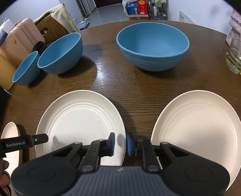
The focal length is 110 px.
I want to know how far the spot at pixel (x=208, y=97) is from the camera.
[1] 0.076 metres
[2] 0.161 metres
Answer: 2
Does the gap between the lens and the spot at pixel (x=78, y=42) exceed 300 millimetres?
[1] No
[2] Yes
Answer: 1
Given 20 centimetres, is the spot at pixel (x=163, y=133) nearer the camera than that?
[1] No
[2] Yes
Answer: 2
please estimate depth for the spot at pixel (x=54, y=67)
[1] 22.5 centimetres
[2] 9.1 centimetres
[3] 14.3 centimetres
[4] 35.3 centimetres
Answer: 1
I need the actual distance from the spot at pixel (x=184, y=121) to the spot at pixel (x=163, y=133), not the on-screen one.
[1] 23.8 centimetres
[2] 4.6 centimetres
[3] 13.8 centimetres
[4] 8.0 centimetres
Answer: 2
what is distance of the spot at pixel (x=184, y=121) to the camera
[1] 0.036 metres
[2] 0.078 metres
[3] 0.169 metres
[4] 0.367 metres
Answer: 3
